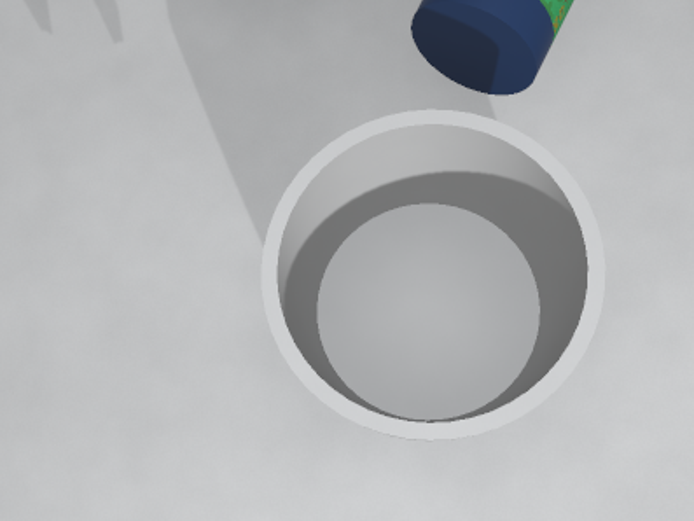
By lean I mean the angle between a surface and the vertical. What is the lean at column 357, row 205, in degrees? About 6 deg.
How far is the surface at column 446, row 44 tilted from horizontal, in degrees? About 90 deg.
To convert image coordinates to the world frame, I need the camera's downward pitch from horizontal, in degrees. About 73 deg.
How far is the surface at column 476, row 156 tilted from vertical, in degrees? About 1 deg.
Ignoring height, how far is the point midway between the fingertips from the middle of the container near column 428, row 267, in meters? About 0.10m.
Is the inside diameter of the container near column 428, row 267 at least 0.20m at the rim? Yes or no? No.
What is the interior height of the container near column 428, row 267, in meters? About 0.06m.
